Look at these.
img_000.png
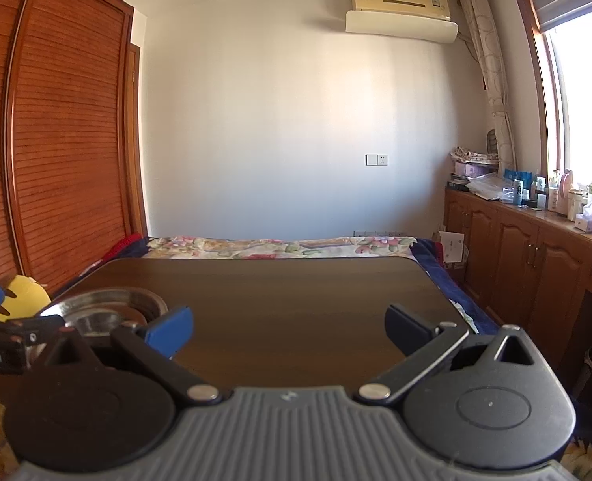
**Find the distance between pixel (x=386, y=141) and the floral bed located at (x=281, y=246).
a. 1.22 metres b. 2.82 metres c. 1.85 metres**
a.

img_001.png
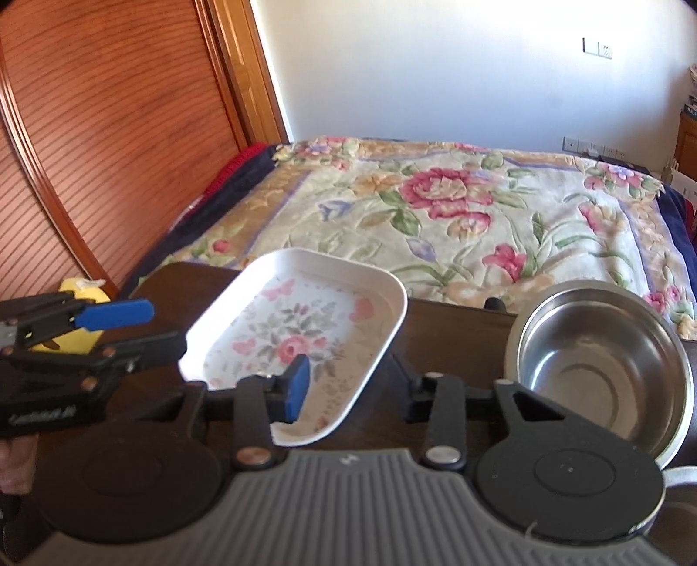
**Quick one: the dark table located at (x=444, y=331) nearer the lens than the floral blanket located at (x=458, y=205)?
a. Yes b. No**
a.

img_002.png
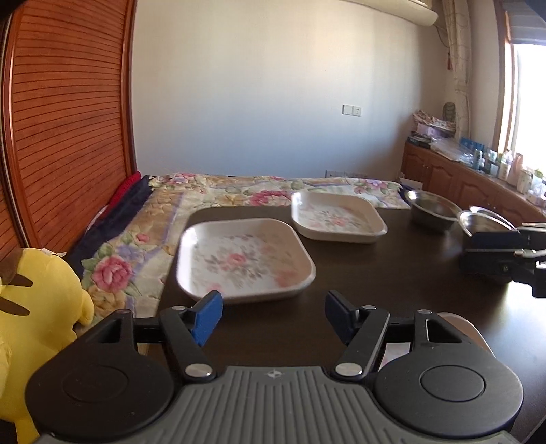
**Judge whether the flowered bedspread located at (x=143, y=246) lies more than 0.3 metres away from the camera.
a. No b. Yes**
b.

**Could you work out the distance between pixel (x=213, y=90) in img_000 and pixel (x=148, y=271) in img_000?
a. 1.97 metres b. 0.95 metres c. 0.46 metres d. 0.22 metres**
a.

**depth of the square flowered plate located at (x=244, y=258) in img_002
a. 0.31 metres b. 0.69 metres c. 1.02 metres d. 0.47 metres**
a.

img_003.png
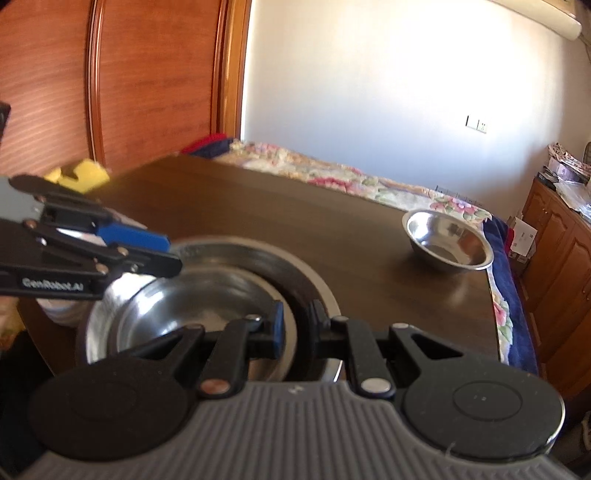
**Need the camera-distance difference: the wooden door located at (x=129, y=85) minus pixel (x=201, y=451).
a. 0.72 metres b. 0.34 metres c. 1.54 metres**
a.

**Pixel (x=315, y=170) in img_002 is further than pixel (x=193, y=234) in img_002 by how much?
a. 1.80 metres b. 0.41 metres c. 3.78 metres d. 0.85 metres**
a.

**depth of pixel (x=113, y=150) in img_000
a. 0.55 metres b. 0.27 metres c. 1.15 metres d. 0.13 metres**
c.

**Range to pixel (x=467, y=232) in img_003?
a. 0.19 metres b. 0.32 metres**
b.

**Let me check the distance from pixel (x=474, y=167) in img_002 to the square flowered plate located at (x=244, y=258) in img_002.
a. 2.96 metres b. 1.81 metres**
b.

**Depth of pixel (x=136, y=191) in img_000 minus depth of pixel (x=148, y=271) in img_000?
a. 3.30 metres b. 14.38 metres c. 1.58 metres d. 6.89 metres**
c.

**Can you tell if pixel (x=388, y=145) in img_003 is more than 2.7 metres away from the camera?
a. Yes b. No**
b.

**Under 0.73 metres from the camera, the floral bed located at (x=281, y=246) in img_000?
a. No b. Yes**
a.

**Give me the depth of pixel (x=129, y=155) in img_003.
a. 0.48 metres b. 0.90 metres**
b.

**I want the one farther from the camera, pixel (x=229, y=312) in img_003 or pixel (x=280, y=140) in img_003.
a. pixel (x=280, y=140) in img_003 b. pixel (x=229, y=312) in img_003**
a.

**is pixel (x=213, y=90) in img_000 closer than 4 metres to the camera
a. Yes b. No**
a.

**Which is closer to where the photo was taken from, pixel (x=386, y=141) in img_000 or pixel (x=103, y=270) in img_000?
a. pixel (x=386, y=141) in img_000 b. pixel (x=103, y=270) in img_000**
b.

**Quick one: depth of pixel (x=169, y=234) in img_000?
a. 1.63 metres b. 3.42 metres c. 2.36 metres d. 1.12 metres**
c.

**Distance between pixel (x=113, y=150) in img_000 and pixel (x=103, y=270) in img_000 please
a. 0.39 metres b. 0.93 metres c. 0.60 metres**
b.

